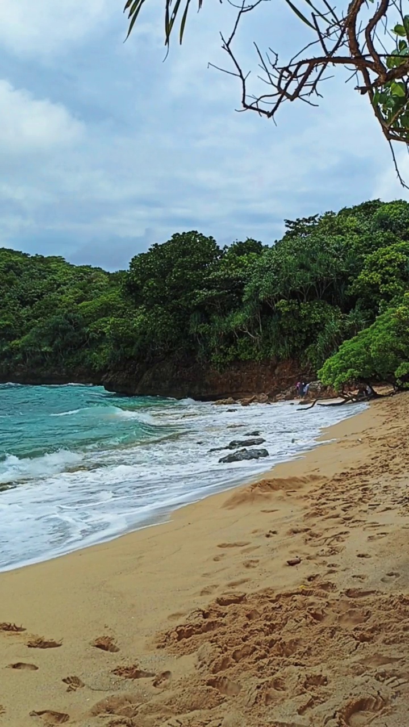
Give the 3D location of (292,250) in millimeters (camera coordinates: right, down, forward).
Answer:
(4112, -5283, 24719)

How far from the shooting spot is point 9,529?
5.85 metres

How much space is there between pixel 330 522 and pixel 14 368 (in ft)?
135

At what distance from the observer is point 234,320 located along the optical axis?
2545 cm

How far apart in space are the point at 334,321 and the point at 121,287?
45.6 ft

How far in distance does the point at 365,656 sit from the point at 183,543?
2.51 meters

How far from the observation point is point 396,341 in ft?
48.2

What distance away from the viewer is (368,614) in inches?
109

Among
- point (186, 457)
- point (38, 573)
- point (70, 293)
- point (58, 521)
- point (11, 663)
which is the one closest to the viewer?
point (11, 663)

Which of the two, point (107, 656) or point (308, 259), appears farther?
point (308, 259)

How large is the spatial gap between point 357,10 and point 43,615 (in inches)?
149

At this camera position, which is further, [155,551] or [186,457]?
[186,457]

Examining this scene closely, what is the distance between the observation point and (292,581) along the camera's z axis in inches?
133

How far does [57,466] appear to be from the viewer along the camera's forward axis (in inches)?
386

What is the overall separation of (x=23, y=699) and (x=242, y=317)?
75.6 feet

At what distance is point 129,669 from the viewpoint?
2574mm

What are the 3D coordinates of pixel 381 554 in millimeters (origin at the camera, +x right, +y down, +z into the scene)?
(1201, 1294, 3582)

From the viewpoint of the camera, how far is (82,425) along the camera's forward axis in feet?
52.2

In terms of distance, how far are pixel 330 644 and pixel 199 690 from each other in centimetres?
66

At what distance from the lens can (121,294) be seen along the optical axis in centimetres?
3188

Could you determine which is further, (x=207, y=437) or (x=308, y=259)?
(x=308, y=259)

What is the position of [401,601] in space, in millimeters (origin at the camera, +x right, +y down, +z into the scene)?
(1051, 1273, 2818)

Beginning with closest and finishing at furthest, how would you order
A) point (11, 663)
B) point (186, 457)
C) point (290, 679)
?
point (290, 679) < point (11, 663) < point (186, 457)
